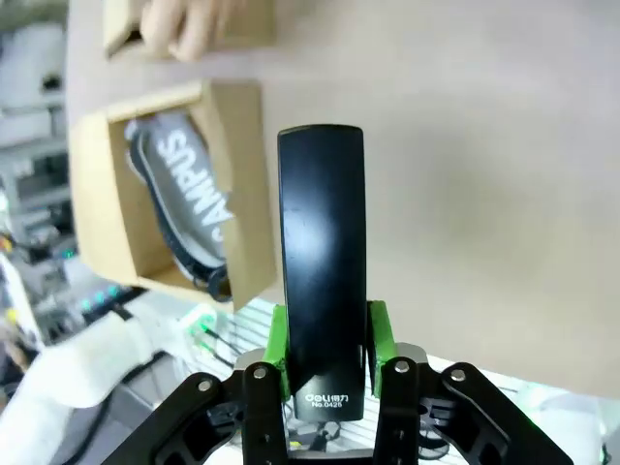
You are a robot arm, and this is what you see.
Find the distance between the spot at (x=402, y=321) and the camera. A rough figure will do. 0.38 m.
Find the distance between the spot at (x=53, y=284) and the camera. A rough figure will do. 1.79 m.
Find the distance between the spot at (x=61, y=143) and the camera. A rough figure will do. 1.70 m.
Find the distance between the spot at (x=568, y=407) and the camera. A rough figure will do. 0.40 m.
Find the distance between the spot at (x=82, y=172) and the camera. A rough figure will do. 0.45 m.
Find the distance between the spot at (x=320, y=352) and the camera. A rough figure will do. 0.12 m.
